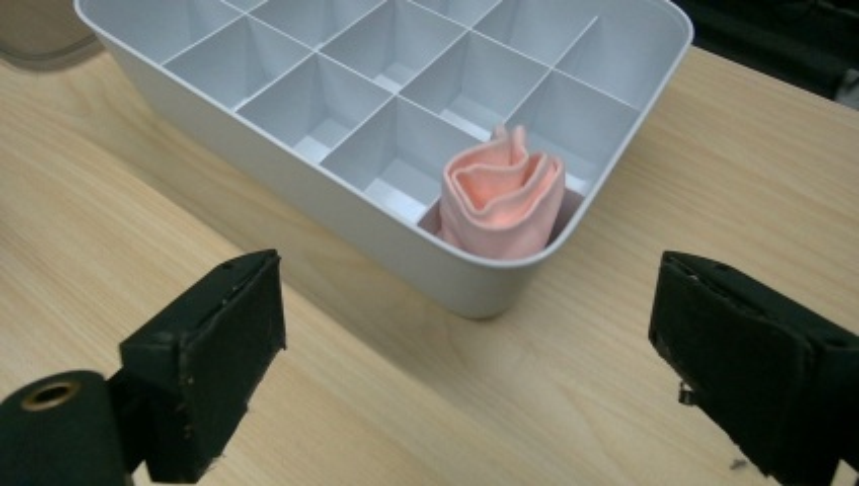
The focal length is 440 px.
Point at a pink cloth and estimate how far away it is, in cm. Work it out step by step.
Position in the image: (501, 203)
Edges: (444, 172), (558, 212)
Apparent size = √((558 − 444)² + (212 − 172)²) = 121 px
Actual size ≈ 5.6 cm
Depth = focal length × actual size ÷ apparent size = 440 × 5.6 ÷ 121 = 20.4 cm
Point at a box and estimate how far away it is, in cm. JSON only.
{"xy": [335, 217], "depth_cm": 23.4}
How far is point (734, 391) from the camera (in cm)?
7.2
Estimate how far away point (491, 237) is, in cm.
18.9
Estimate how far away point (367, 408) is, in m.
0.220
